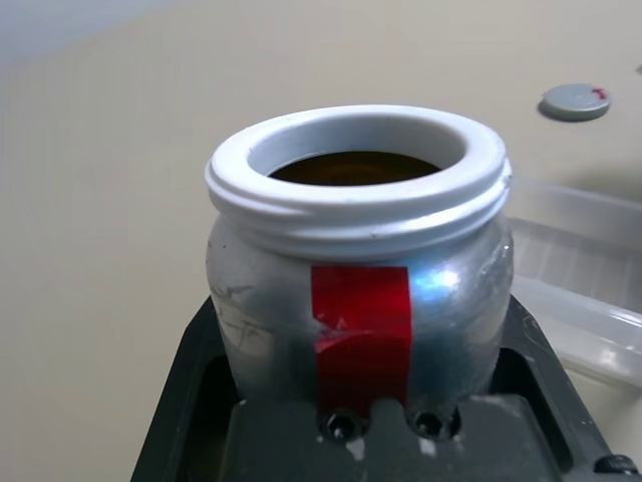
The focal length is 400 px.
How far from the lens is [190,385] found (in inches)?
2.91

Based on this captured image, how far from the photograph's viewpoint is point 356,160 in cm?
9.0

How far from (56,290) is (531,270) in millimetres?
305

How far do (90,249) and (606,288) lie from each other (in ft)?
1.10

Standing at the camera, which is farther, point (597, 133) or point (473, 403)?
point (597, 133)

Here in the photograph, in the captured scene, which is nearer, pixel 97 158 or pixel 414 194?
pixel 414 194

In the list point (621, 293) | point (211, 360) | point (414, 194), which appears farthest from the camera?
point (621, 293)

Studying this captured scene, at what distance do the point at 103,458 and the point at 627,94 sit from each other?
1.491ft

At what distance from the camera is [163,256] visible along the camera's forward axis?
0.28 meters

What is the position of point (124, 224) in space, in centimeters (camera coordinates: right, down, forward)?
(-15.6, -1.5, 31.2)

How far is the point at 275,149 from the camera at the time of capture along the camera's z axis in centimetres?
8.2

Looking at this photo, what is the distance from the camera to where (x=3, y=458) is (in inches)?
7.52

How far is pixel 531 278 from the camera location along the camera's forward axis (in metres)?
0.22

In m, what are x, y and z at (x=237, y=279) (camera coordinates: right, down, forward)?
(-0.014, 0.006, 0.067)

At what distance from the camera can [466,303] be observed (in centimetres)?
6.4

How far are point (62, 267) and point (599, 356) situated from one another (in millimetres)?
335

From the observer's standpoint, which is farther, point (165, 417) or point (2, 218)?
point (2, 218)

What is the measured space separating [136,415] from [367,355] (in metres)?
0.18

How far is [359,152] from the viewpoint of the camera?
0.09 meters

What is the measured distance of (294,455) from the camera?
5.6cm

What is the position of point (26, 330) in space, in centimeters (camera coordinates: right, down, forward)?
(-18.6, 5.5, 24.6)

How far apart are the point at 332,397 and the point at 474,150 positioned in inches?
1.92

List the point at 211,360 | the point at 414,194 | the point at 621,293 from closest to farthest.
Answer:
the point at 414,194, the point at 211,360, the point at 621,293
